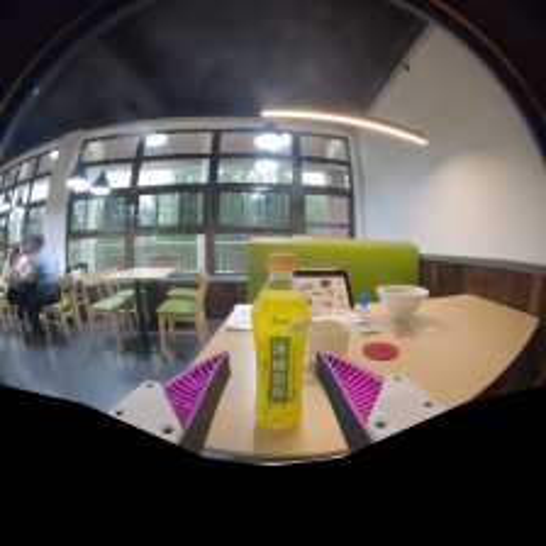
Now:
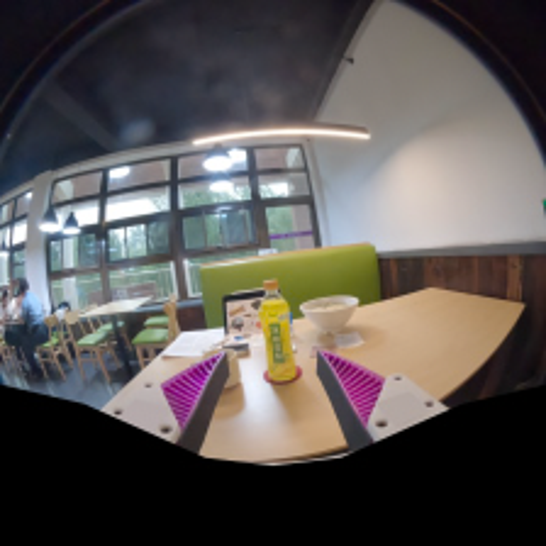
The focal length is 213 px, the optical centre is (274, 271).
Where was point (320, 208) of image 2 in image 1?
[359, 203]
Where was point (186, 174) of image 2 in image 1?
[227, 150]
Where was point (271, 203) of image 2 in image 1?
[311, 191]
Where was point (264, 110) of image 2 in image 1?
[315, 99]
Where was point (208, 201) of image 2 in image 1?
[248, 179]
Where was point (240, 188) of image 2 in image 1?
[281, 172]
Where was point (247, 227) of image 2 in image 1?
[285, 211]
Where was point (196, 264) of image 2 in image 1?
[227, 241]
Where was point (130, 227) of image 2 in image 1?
[162, 196]
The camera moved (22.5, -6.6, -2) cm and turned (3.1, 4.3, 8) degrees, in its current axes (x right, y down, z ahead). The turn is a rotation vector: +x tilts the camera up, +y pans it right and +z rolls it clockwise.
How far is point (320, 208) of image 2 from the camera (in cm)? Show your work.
Same point in image 1: (359, 203)
Lens distortion: too large to triangulate
Depth ~ 330.8 cm
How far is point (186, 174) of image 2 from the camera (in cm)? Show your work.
Same point in image 1: (227, 150)
Lens distortion: too large to triangulate
Depth ~ 303.7 cm
